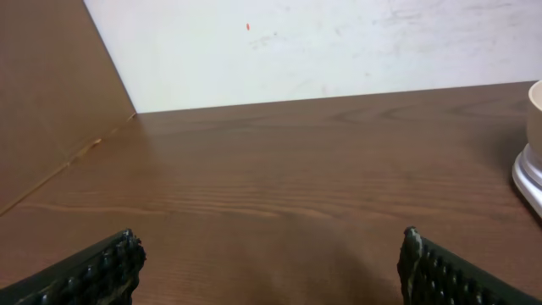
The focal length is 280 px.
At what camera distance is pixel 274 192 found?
1.204 ft

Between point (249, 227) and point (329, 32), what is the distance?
0.41 metres

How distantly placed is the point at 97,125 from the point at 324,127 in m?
0.49

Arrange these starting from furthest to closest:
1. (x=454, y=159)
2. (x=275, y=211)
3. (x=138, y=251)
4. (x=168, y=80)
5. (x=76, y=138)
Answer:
(x=168, y=80) → (x=76, y=138) → (x=454, y=159) → (x=275, y=211) → (x=138, y=251)

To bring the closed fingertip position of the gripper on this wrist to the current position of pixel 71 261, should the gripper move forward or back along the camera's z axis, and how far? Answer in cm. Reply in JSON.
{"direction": "back", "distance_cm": 2.6}

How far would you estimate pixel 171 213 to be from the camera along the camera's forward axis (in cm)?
36.4

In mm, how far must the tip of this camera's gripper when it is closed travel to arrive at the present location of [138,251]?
48

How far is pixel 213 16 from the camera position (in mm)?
554

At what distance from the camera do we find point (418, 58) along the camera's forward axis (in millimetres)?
525

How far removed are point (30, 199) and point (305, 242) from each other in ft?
1.53

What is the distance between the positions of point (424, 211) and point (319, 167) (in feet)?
0.48

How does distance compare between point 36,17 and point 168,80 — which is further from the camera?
point 168,80

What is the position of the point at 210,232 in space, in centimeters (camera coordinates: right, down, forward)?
(-7.4, 9.5, 32.5)

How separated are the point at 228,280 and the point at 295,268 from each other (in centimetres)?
6.6

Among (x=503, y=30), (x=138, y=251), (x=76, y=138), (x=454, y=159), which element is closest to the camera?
(x=138, y=251)

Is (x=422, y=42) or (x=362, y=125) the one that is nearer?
(x=362, y=125)

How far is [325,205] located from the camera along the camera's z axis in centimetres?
33.2

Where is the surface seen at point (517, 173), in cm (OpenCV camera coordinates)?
(26.5, 2.3, 29.4)

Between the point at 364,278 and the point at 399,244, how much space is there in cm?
5.3

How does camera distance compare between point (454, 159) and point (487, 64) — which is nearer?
point (454, 159)

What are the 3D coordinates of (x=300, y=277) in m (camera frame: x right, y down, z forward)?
(0.025, 0.118, 0.258)

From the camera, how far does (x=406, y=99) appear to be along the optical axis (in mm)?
535

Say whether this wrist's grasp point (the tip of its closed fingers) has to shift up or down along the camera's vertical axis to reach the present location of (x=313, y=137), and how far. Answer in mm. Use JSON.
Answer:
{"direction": "up", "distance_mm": 59}

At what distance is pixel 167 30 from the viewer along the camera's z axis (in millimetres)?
588

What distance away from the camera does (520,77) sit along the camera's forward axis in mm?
511

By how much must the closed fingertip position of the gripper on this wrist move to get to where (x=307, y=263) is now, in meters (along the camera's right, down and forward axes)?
(0.035, 0.075, 0.174)

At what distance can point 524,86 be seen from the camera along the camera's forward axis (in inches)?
19.58
